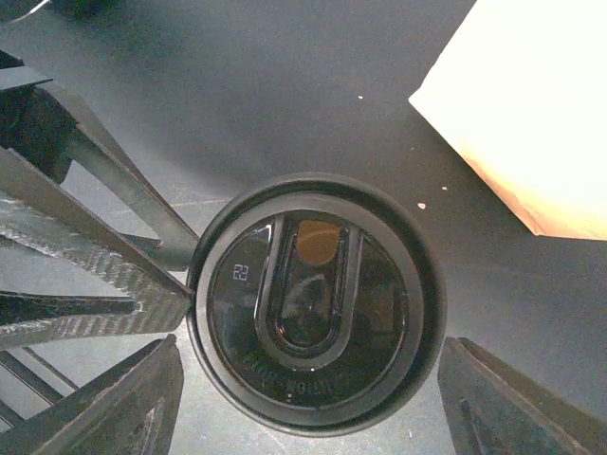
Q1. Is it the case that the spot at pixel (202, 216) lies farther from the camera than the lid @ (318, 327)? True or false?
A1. true

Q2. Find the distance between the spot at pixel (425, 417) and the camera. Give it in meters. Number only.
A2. 0.221

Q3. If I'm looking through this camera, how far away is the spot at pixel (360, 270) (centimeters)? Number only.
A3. 12.3

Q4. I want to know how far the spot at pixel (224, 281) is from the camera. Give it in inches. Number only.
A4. 5.0

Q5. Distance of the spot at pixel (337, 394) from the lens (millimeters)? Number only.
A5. 118

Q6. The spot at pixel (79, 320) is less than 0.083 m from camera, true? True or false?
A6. false

